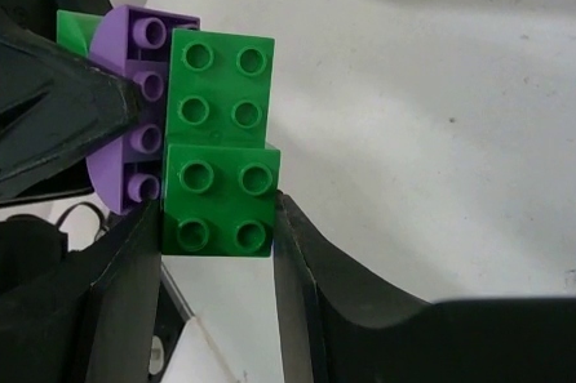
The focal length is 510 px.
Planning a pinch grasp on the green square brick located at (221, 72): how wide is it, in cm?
I'd put it at 2.9 centimeters.
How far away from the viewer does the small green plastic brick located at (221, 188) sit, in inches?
Roughly 5.6 inches.
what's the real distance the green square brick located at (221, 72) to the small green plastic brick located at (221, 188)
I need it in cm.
3.4 centimeters
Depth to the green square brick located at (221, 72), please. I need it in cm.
14.8 centimeters.
